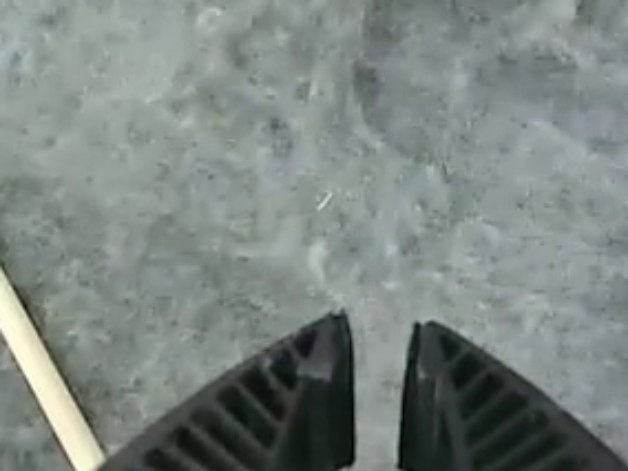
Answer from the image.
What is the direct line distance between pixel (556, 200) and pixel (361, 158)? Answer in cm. Pixel (556, 200) and pixel (361, 158) sit about 3.9 centimetres from each other.
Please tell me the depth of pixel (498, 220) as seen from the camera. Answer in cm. The camera sees pixel (498, 220) at a depth of 19.2 centimetres.
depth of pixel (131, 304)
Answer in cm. The camera sees pixel (131, 304) at a depth of 20.3 centimetres.
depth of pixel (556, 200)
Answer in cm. The photo places pixel (556, 200) at a depth of 19.1 centimetres.
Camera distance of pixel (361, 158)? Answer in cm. Pixel (361, 158) appears at a camera distance of 19.8 centimetres.
